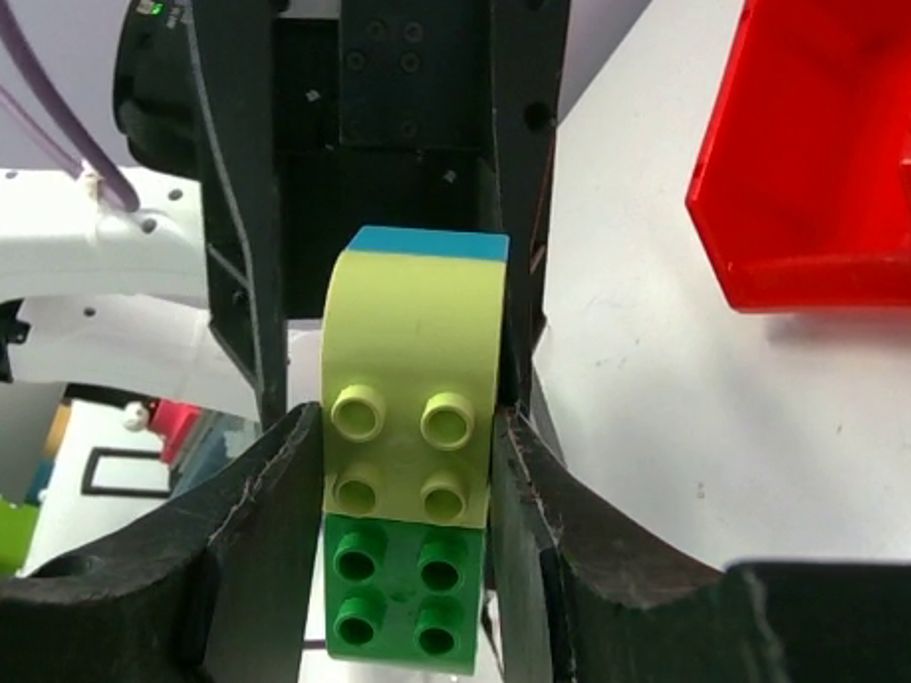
[request] I'm about to grab the yellow lego near (413, 308). How wide is it? Give it in centimetres. Digits only.
[reply] 3.2
[request] How far does the yellow lego near (413, 308) extend at its longest? Give it in centimetres. Digits only.
[reply] 5.8
[request] The green brick near (401, 580) is how far from the yellow lego near (413, 308)? Give it in centimetres. Digits only.
[reply] 5.6
[request] the green brick near (401, 580) broader than 1.6 cm
[reply] yes
